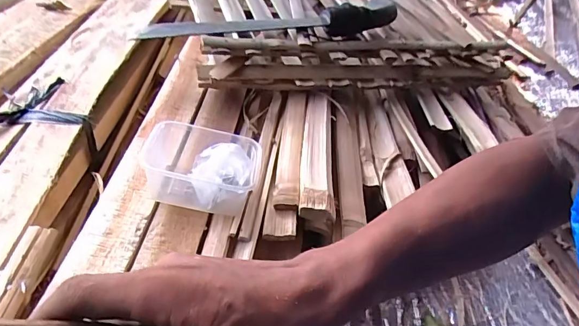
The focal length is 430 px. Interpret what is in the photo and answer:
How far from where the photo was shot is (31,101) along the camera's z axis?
492 millimetres

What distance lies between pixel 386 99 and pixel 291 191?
0.267m

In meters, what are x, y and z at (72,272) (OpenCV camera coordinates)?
(-0.176, 0.088, 0.349)

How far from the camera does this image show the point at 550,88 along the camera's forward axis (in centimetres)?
84.9

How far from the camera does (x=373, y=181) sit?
0.509 meters

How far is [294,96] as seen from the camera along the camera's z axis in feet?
1.854

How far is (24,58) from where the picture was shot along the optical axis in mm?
554

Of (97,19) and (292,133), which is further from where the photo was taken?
(97,19)

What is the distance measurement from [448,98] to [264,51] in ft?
0.966

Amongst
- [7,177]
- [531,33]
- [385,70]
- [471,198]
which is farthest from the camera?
[531,33]

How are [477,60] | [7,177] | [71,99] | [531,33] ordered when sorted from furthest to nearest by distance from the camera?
[531,33] → [477,60] → [71,99] → [7,177]

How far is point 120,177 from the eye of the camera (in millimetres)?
427

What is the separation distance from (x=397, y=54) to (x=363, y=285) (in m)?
0.472

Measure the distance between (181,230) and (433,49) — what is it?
458 mm

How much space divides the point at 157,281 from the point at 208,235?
0.224m

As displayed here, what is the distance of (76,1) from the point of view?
0.693 m

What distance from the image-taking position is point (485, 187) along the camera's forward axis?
0.281m

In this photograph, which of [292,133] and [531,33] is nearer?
[292,133]

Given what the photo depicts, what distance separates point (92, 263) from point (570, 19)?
121.6 centimetres

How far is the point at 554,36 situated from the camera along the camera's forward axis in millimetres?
1003

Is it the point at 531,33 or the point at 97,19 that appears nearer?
the point at 97,19

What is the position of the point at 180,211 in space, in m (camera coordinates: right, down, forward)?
(-0.104, 0.046, 0.413)

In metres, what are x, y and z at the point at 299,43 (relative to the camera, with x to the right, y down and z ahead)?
(0.014, -0.155, 0.564)
